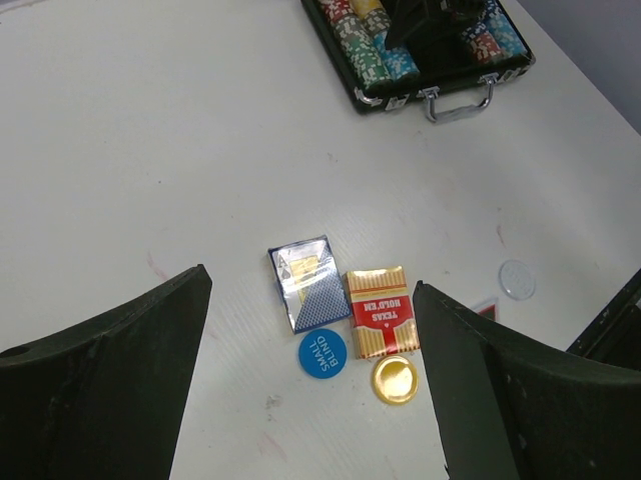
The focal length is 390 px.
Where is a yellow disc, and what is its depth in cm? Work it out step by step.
Position in the image: (395, 379)
Opposite edges: (394, 356), (394, 404)
Size in pixels = 404 - 356 = 48 px
Real size ≈ 4.8 cm
Depth = focal length · real size / size in pixels = 390 · 4.8 / 48 = 39.0 cm
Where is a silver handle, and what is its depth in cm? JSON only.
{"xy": [468, 110], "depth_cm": 54.7}
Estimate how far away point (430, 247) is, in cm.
47.3
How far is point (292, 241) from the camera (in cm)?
43.8
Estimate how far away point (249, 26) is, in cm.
52.0
